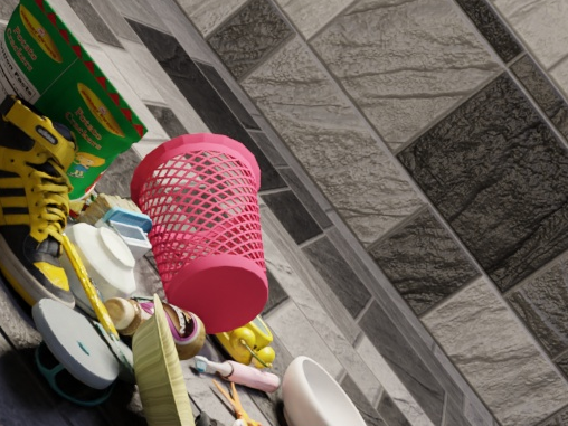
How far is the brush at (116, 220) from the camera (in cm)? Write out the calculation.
Edge pixels: (84, 205), (150, 248)
Physical span across the view ≈ 9.9 cm
Apparent span = √((150 - 84)² + (248 - 205)²) = 79 px
Focal length ≈ 1030 px
Depth = focal length · physical span / apparent span = 1030 · 9.9 / 79 = 129.1 cm
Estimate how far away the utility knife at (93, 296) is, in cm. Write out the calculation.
Edge pixels: (61, 242), (132, 377)
Physical span across the view ≈ 15.2 cm
Apparent span = √((132 - 61)² + (377 - 242)²) = 153 px
Depth = focal length · physical span / apparent span = 1030 · 15.2 / 153 = 102.3 cm
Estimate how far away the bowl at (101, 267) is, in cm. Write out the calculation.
Edge pixels: (92, 224), (92, 317)
Physical span across the view ≈ 10.2 cm
Apparent span = 317 - 224 = 93 px
Depth = focal length · physical span / apparent span = 1030 · 10.2 / 93 = 113.0 cm
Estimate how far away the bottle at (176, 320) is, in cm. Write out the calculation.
Edge pixels: (104, 302), (205, 343)
Physical span across the view ≈ 12.0 cm
Apparent span = √((205 - 104)² + (343 - 302)²) = 109 px
Depth = focal length · physical span / apparent span = 1030 · 12.0 / 109 = 113.4 cm
